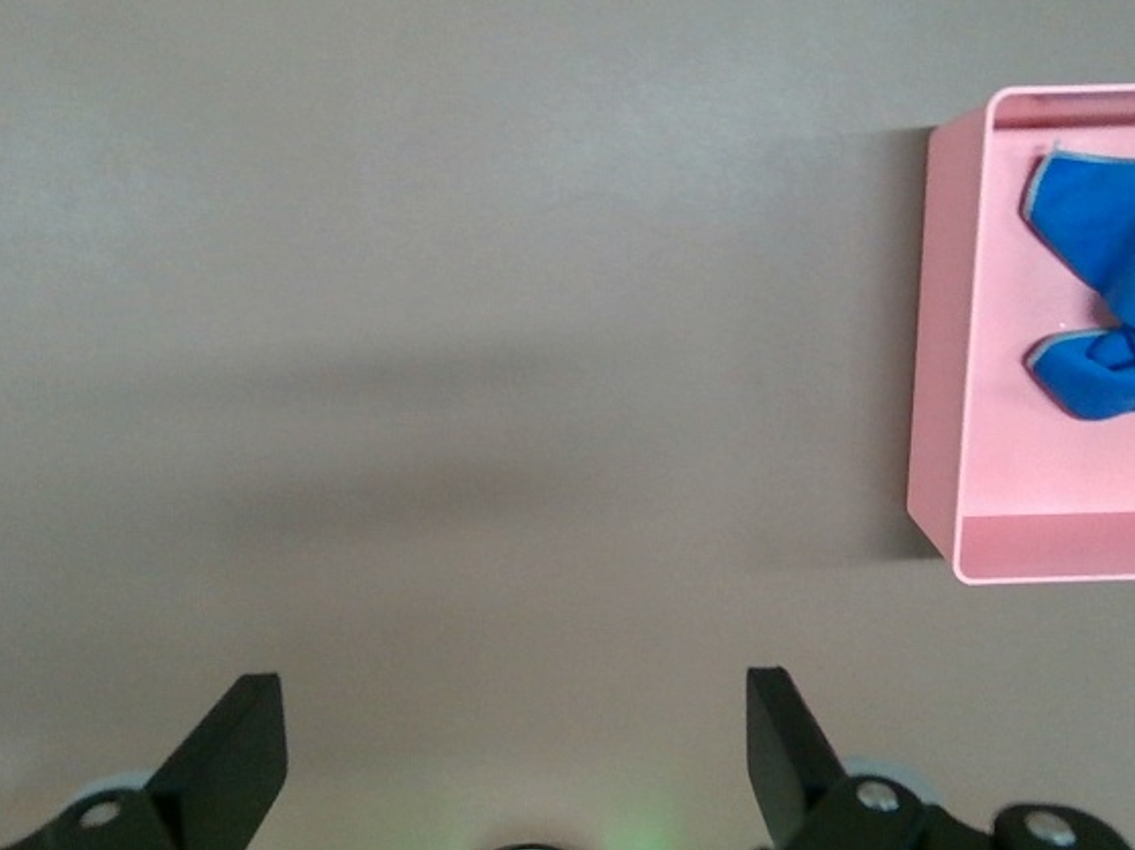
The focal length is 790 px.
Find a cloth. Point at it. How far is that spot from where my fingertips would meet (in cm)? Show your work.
Where the fingertips would meet: pixel (518, 682), depth: about 16.4 cm
Cloth: pixel (1123, 289), depth: about 56.2 cm
Forward = object depth - fingertip depth = 56.2 - 16.4 = 39.8 cm
Right of the fingertips: about 41.0 cm
Down from the fingertips: about -13.6 cm
Distance = sqrt(forward^2 + right^2 + down^2) = sqrt(39.8^2 + 41.0^2 + (-13.6)^2) = 58.7 cm
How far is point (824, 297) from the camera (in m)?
0.596
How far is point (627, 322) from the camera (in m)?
0.601
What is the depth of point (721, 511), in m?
0.633
